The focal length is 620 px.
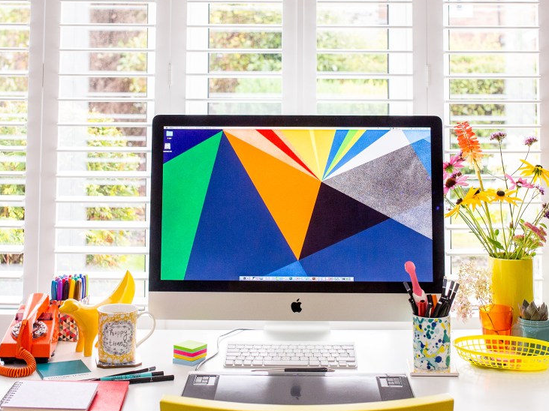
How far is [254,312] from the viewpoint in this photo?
1433mm

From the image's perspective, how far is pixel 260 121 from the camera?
1460 mm

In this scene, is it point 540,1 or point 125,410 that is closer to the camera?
point 125,410

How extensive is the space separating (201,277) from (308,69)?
0.68 meters

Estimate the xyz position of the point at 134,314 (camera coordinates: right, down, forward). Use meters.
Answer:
(-0.30, 0.24, 1.36)

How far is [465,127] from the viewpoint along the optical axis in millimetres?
1527

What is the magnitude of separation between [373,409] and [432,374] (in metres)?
0.53

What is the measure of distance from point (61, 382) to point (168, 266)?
13.6 inches

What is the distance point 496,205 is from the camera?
173cm

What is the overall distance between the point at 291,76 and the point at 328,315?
2.29ft

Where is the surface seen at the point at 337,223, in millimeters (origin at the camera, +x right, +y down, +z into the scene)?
(148, 41, 1437)

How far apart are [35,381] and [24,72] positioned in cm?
92

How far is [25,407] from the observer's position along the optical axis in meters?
1.10

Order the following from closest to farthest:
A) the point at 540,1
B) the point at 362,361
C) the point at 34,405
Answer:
1. the point at 34,405
2. the point at 362,361
3. the point at 540,1

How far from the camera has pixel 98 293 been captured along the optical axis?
1785 millimetres

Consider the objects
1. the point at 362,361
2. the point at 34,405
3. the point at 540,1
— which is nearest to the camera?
the point at 34,405

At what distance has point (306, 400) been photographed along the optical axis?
1.14m

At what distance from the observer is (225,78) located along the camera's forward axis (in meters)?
1.74

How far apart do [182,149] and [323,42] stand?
1.89 ft

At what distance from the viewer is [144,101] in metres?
1.74

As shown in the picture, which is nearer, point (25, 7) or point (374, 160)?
point (374, 160)

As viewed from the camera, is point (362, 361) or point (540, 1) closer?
point (362, 361)

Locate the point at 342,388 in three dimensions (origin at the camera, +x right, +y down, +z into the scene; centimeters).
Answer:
(13, 35, 120)
